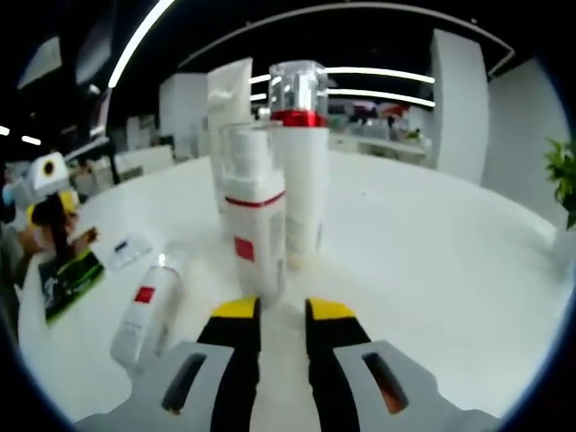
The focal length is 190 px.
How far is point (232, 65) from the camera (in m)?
0.13
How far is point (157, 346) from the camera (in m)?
0.08
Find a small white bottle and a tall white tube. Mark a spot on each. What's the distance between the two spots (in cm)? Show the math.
Small white bottle: at (253, 171), depth ≈ 8.9 cm
Tall white tube: at (299, 83), depth ≈ 10.3 cm
Offset in the image plane ≈ 6.9 cm
Depth offset = 10.3 - 8.9 = 1.4 cm
Straight-line distance = √(offset in the image plane² + depth offset²) = √(6.9² + 1.4²) = 7.0 cm
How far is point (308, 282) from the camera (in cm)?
15.3
